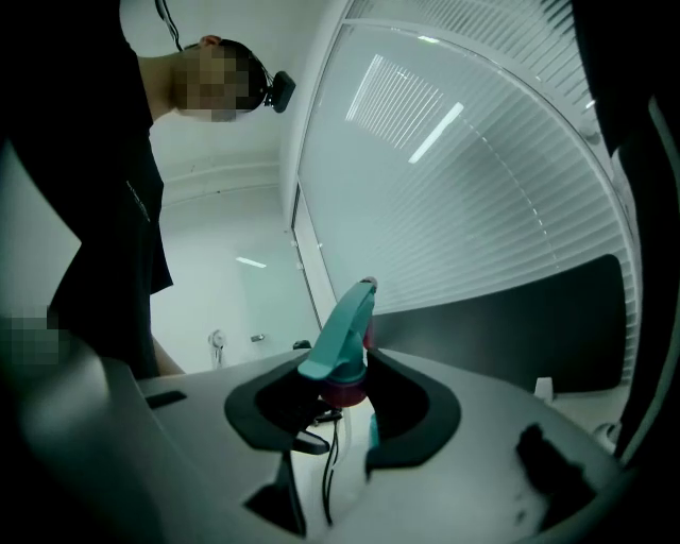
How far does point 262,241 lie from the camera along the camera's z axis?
206.4cm

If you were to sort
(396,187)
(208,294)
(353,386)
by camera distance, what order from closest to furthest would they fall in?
1. (353,386)
2. (396,187)
3. (208,294)

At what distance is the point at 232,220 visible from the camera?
2.015 meters

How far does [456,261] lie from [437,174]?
232 mm

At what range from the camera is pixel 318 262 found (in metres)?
1.371

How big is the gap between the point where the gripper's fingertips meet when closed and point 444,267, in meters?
0.411

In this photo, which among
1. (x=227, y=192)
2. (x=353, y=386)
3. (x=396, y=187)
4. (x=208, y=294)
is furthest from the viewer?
(x=227, y=192)

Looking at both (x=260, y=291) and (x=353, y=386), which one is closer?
(x=353, y=386)

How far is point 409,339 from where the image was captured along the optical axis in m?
0.491

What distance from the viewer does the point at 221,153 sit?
1.740 metres

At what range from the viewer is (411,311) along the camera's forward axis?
46.3cm

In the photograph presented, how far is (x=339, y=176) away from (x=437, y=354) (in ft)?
2.863

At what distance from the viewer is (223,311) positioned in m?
1.707

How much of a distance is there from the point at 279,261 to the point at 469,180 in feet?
6.878

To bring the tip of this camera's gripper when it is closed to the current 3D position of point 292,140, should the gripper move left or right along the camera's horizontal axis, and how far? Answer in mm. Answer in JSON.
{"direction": "left", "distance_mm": 460}

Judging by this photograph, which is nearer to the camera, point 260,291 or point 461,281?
point 461,281

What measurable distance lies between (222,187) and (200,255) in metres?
1.154

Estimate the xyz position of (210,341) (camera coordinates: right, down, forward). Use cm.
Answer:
(-128.1, 70.4, 124.1)

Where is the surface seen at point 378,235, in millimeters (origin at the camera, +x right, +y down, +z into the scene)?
(148, -137, 613)

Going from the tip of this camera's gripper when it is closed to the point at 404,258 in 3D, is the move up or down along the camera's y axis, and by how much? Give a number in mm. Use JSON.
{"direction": "up", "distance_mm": 92}

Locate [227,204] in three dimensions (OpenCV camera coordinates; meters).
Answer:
(-1.738, -1.009, 2.057)

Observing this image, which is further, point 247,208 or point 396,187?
point 247,208

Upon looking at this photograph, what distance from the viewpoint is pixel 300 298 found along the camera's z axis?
2.008 metres

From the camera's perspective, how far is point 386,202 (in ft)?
1.746

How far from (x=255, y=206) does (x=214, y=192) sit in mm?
786

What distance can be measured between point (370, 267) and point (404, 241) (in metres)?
0.235

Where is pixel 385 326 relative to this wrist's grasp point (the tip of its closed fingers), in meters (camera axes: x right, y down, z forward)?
(0.182, 0.173, 0.499)
